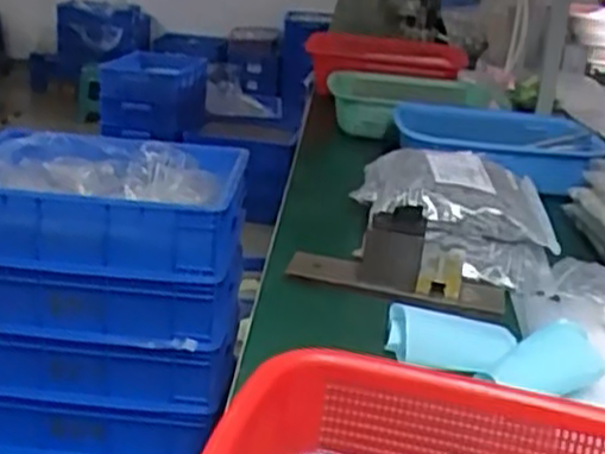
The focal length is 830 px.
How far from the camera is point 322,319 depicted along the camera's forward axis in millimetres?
826

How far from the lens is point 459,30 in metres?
2.040

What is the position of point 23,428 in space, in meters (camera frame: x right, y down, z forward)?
(-0.409, 0.295, 1.209)

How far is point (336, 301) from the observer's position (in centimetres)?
81.9

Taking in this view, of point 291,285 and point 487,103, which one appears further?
point 487,103

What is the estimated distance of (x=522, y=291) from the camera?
849 millimetres

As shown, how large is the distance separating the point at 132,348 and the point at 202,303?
12.3 cm

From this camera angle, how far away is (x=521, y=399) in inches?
21.13

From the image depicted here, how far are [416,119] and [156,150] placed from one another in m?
0.401

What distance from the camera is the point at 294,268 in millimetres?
868

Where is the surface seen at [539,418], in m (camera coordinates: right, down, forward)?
(0.149, 0.121, 0.532)

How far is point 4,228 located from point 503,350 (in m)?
0.698

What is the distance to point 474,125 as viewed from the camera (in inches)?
47.73

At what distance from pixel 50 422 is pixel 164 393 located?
7.10 inches

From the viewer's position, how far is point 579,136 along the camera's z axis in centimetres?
121.7

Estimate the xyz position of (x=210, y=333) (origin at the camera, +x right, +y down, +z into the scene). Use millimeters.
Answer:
(-127, 148, 1153)

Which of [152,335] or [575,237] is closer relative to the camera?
[575,237]

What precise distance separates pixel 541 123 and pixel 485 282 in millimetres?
504

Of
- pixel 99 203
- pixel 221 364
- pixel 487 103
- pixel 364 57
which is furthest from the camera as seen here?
pixel 364 57

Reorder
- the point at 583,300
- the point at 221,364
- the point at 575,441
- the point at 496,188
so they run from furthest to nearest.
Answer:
the point at 221,364 > the point at 496,188 > the point at 583,300 > the point at 575,441

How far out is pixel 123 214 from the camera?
110.3cm

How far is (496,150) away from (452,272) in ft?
1.085

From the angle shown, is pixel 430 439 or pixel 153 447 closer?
pixel 430 439
